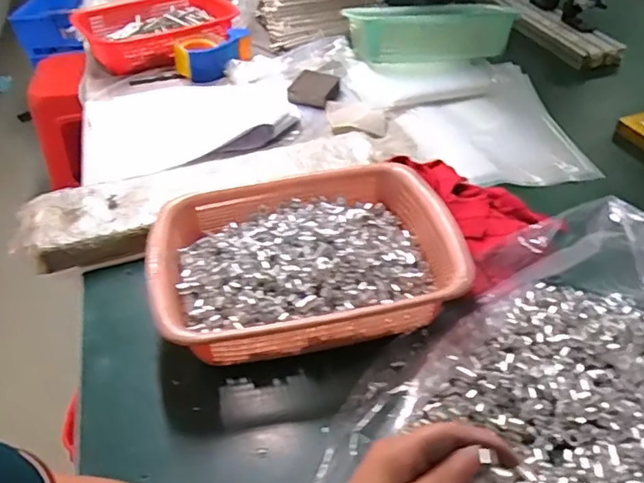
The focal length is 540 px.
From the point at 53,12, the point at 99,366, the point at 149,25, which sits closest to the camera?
the point at 99,366

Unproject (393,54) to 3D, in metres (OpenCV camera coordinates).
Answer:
(0.120, -0.315, 0.917)

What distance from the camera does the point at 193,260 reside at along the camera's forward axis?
565mm

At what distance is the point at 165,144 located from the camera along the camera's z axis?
3.428 ft

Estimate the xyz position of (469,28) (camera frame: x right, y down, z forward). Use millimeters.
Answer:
(245, -354, 904)

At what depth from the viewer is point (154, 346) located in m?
0.512

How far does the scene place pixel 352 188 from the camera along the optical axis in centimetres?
62.2

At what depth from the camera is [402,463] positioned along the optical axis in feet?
1.040

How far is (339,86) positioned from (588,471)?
0.682 meters

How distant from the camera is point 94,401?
18.56 inches

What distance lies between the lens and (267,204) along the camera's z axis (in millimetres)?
616

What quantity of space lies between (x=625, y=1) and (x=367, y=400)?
0.904 m

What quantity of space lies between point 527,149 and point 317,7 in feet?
1.786

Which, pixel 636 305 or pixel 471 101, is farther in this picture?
pixel 471 101

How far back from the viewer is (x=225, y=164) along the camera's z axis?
69.2 centimetres

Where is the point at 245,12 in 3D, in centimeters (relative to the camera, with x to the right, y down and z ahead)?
(-15.3, -45.9, 109.5)

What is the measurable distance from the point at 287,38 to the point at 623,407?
90.8cm

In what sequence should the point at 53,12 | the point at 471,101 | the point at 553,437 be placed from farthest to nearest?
the point at 53,12 → the point at 471,101 → the point at 553,437

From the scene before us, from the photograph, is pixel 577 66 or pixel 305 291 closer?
pixel 305 291

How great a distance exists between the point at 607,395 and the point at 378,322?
0.662 feet

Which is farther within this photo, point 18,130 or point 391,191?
point 18,130

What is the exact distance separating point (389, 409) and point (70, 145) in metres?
1.405

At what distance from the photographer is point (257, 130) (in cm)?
77.9
